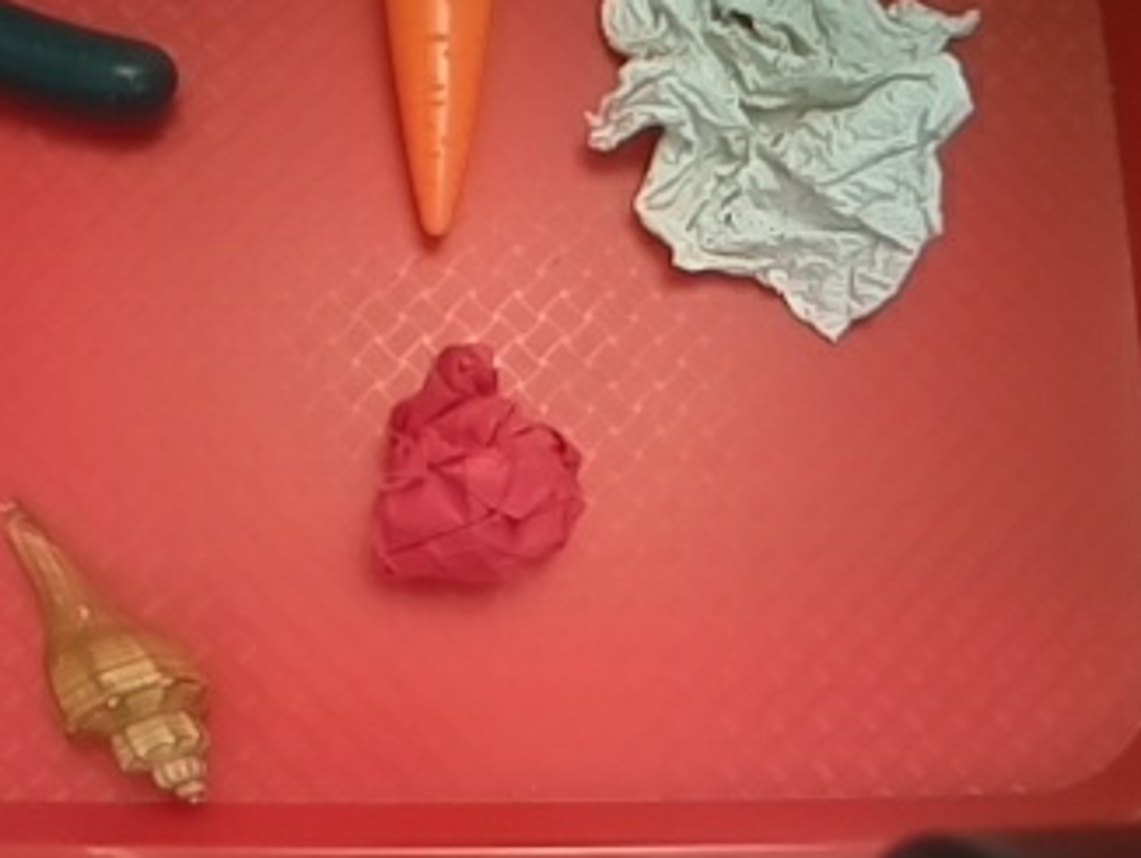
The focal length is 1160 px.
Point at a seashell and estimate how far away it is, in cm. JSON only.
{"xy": [110, 656], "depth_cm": 24.6}
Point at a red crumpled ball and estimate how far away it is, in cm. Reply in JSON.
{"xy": [481, 471], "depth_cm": 23.7}
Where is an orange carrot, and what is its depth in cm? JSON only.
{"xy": [435, 1], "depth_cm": 26.8}
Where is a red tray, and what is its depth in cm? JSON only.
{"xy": [971, 628], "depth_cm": 27.5}
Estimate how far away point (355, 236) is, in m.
0.280
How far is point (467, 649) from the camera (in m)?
0.272
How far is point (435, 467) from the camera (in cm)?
24.1
